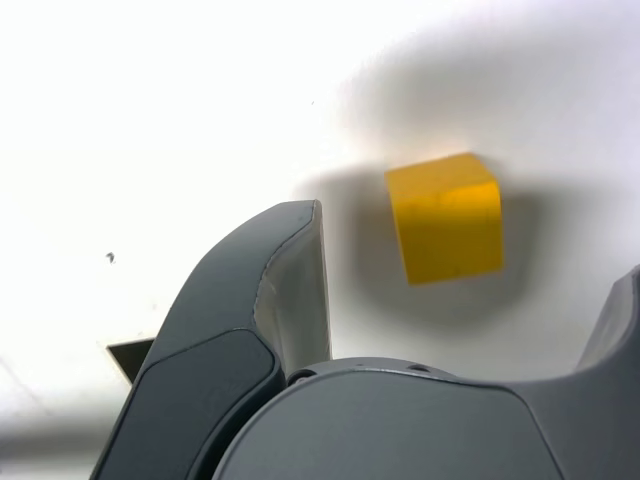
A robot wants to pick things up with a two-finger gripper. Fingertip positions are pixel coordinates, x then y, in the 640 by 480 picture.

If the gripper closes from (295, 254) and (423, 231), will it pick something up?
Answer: No

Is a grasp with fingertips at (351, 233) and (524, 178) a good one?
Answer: Yes

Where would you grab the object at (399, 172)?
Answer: [[368, 222], [505, 194]]

